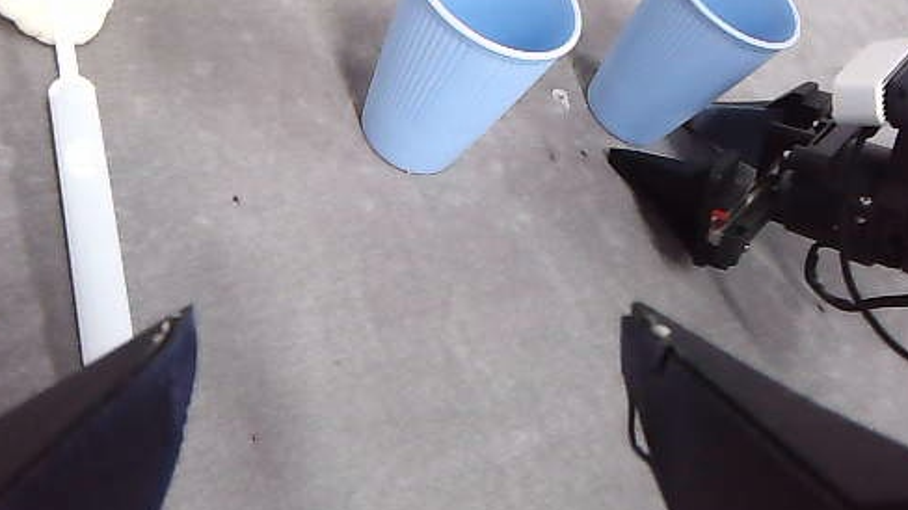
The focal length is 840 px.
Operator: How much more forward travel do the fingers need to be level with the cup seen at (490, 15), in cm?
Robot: roughly 31.6 cm
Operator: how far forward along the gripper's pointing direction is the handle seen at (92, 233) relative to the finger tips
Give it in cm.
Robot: roughly 18.3 cm
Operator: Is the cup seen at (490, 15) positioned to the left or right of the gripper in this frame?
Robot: right
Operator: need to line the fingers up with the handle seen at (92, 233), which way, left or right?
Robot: left
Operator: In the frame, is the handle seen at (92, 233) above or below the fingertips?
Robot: above
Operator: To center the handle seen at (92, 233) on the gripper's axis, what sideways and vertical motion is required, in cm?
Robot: left 12.3 cm and down 6.8 cm
